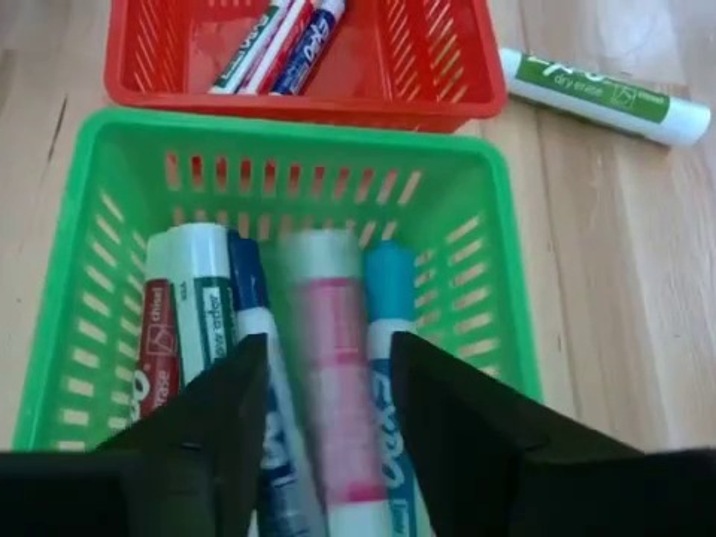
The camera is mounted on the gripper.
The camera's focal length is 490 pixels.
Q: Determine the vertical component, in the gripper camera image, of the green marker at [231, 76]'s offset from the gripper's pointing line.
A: up: 6 cm
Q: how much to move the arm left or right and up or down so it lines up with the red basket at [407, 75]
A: right: 4 cm; up: 6 cm
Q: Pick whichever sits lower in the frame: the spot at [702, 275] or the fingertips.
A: the fingertips
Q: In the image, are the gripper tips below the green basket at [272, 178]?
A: yes
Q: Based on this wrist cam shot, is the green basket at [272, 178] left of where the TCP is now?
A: yes
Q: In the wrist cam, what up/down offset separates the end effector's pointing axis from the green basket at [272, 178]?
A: up: 3 cm
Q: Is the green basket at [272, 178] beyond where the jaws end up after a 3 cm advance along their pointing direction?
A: yes
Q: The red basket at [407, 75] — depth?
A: 19 cm
